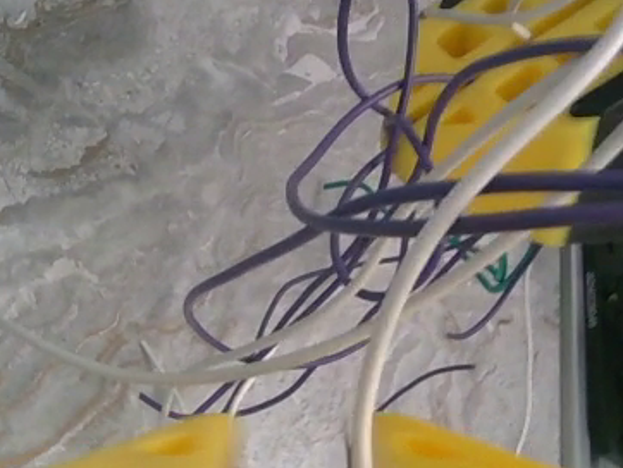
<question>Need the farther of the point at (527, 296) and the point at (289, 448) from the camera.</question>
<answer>The point at (527, 296).</answer>
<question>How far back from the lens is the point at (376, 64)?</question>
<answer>42.0 centimeters.</answer>
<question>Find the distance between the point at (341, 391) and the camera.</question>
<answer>28.6 centimeters.</answer>
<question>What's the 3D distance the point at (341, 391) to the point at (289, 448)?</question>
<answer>3.7 centimeters.</answer>
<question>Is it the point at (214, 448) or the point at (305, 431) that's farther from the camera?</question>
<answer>The point at (305, 431).</answer>
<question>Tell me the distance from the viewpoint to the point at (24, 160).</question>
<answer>24.9 centimeters.</answer>
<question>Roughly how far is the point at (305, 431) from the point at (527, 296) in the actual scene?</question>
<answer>18.6 centimeters.</answer>
